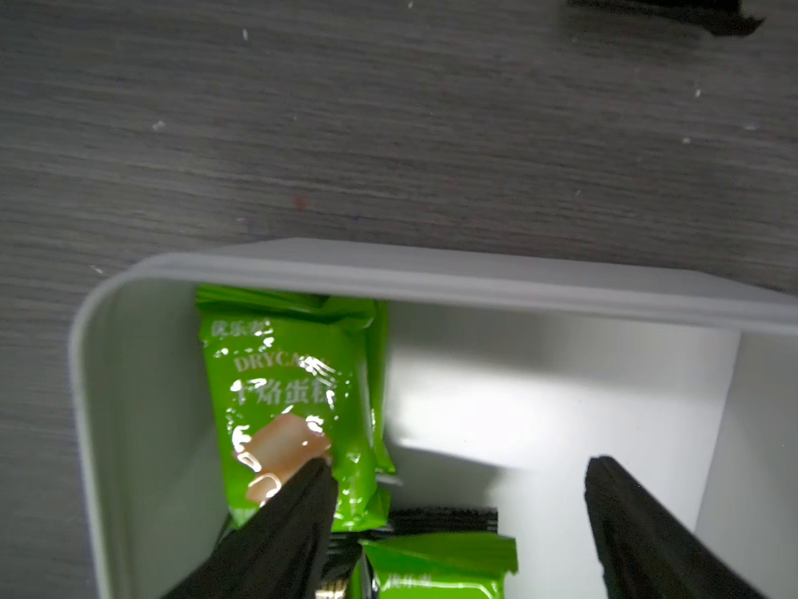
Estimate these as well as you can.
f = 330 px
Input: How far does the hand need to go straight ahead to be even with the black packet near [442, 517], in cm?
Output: 1.6 cm
